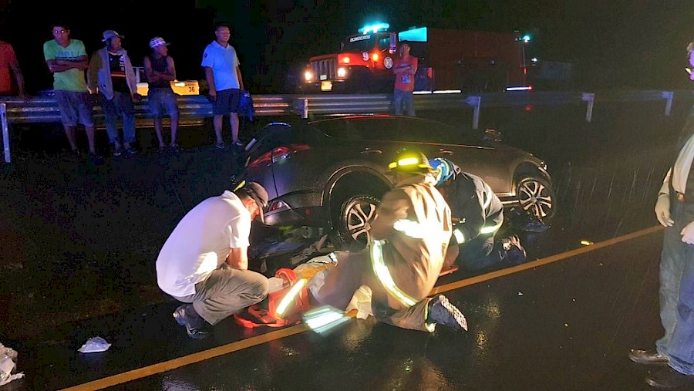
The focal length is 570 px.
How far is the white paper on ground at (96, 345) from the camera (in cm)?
419.1
